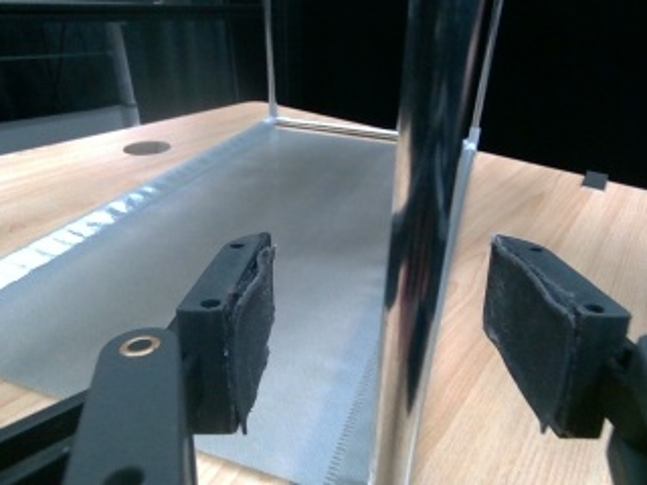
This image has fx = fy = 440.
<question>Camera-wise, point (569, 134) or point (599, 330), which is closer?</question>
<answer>Point (599, 330).</answer>
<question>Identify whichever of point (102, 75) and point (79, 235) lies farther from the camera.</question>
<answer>Point (102, 75).</answer>
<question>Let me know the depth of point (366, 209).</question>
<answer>~37.5 cm.</answer>
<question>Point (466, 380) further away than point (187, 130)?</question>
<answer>Nope.</answer>
